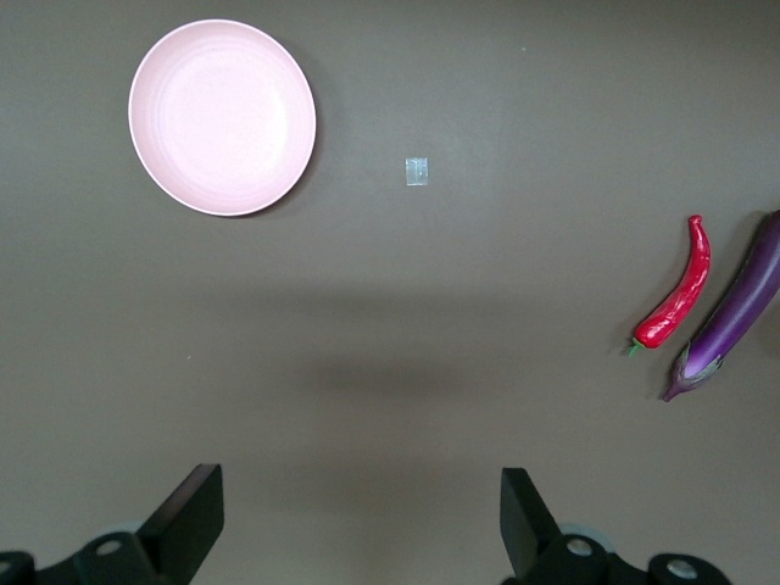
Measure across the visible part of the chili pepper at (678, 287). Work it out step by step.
Physical size ≈ 14.5 cm
Opposite edges: (650, 347), (705, 233)
Size in the image = sqrt((705 - 650)^2 + (347 - 233)^2) = 127 px
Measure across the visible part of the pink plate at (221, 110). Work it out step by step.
Physical size ≈ 19.6 cm
Opposite edges: (129, 117), (315, 117)
Size in the image = 315 - 129 = 186 px
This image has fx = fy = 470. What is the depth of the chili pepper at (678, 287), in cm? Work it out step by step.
Distance from the camera = focal length * physical size / size in the image = 470 * 14.5 / 127 = 53.7 cm
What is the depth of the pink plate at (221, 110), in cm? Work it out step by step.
Distance from the camera = focal length * physical size / size in the image = 470 * 19.6 / 186 = 49.5 cm
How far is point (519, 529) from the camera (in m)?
0.125
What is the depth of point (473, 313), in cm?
56.2
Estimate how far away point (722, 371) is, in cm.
57.5
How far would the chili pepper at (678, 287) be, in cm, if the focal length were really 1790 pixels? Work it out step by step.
Distance from the camera = focal length * physical size / size in the image = 1790 * 14.5 / 127 = 204.4 cm
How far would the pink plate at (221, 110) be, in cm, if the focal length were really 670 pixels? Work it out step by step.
Distance from the camera = focal length * physical size / size in the image = 670 * 19.6 / 186 = 70.6 cm
